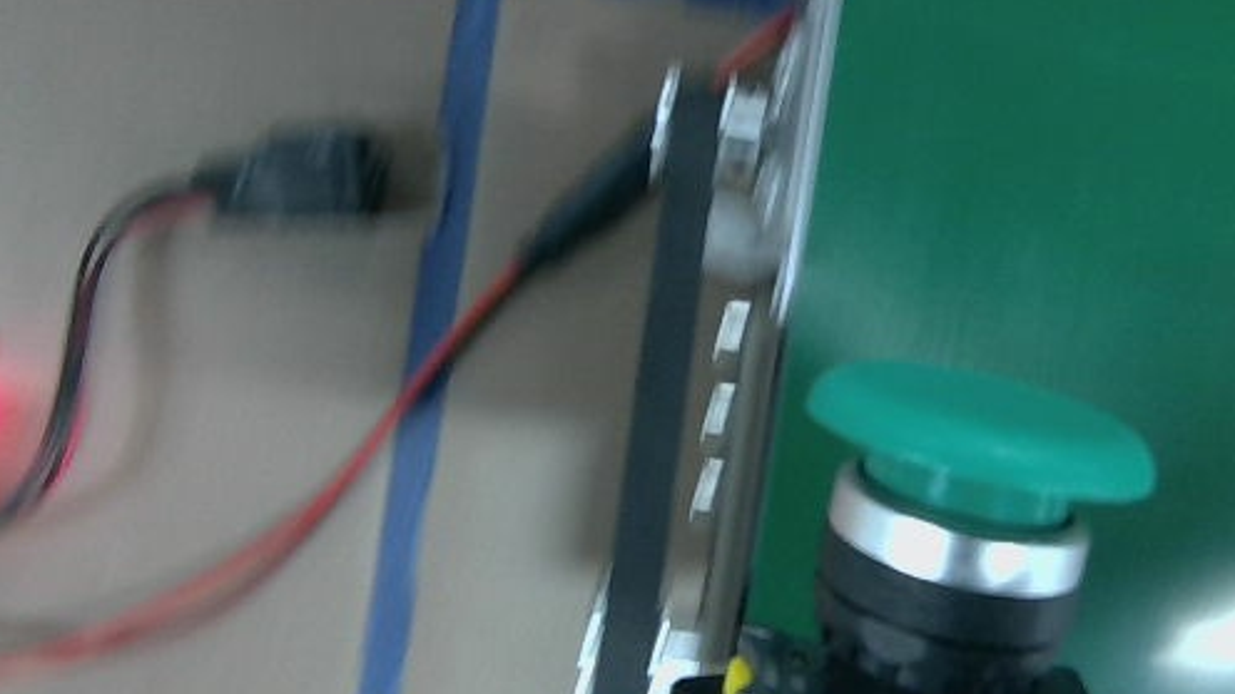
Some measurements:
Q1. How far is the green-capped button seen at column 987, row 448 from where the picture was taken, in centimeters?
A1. Looks like 10.7 cm.

